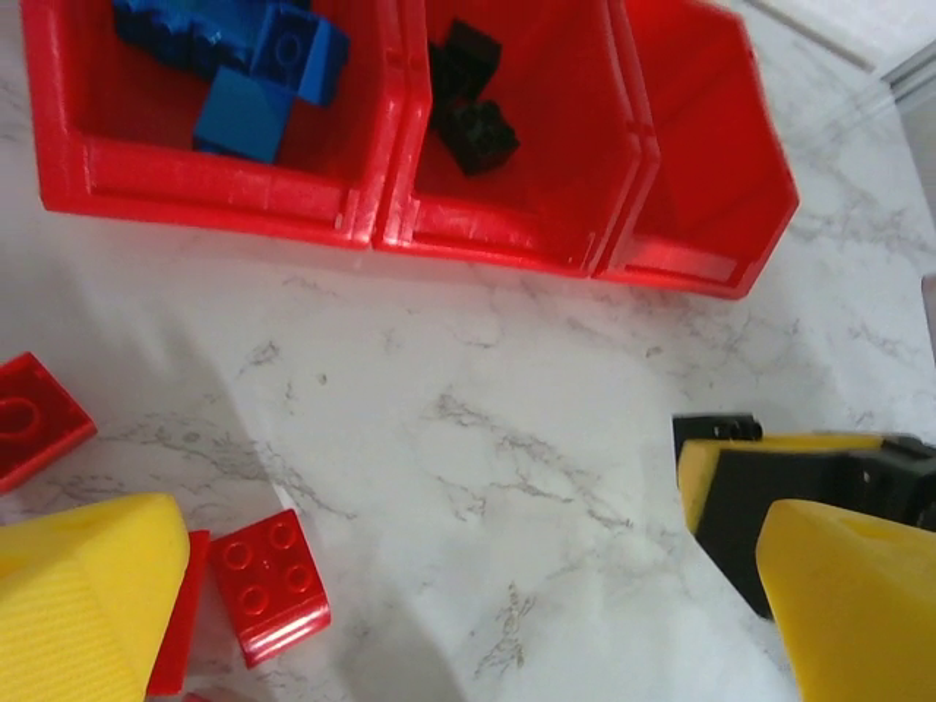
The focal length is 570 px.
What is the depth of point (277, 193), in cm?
22.7
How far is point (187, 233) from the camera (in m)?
0.25
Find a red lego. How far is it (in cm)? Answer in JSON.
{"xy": [271, 585], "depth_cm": 19.9}
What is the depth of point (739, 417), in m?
0.24
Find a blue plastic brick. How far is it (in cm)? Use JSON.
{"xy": [244, 113], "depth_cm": 23.6}
